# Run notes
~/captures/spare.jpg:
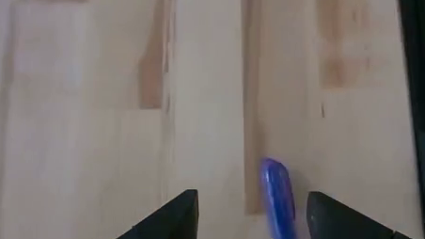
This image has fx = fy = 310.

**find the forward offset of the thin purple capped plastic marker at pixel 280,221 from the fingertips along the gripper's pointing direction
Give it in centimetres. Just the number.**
3.0

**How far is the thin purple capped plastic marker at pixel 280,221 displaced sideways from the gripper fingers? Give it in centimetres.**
right 1.4

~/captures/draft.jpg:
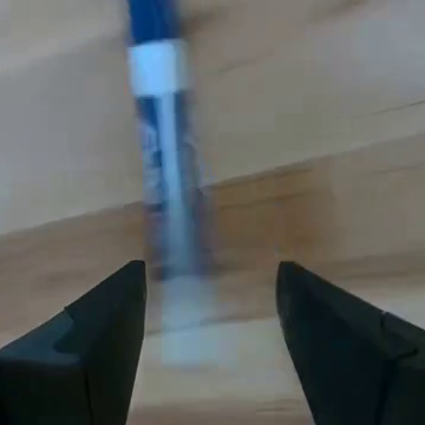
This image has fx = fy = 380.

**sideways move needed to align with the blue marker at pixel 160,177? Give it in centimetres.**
left 1.6

